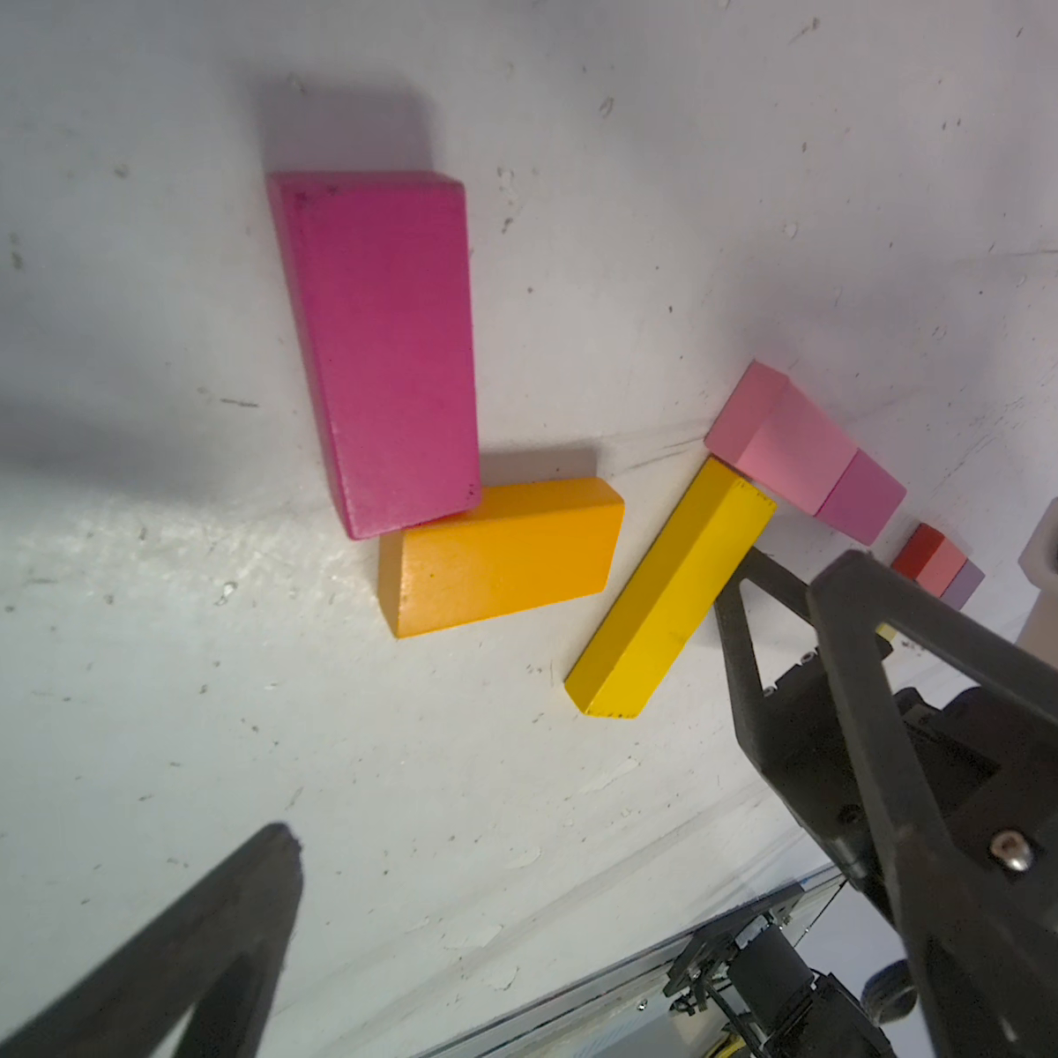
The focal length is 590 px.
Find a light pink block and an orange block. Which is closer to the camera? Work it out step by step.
Light pink block: at (777, 438), depth ≈ 18.4 cm
Orange block: at (503, 553), depth ≈ 14.3 cm
Depths: 14.3 < 18.4
Closer to the camera: orange block
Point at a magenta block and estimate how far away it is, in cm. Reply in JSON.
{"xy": [384, 350], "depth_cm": 10.4}
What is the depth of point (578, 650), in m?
0.205
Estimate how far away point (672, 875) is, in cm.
38.0
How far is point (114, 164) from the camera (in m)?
0.085
